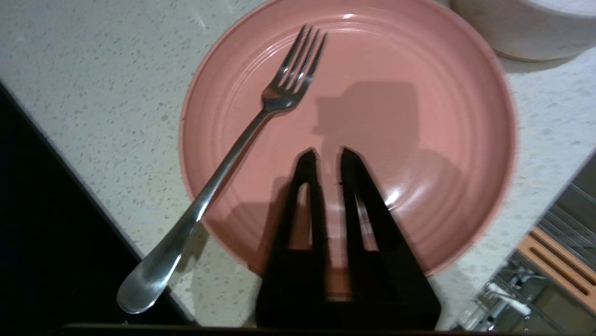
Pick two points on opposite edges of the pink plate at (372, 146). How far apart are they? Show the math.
Real size ≈ 19.2 cm
Endpoints: (179, 146), (516, 146)
Apparent size = 516 − 179 = 337 px
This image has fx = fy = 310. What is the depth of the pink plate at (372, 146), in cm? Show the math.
Depth = focal length × real size ÷ apparent size = 310 × 19.2 ÷ 337 = 17.7 cm
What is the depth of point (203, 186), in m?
0.191
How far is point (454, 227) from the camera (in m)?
0.167
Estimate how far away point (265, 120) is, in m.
0.203
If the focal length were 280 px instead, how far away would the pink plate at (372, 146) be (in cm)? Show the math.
Depth = focal length × real size ÷ apparent size = 280 × 19.2 ÷ 337 = 16.0 cm
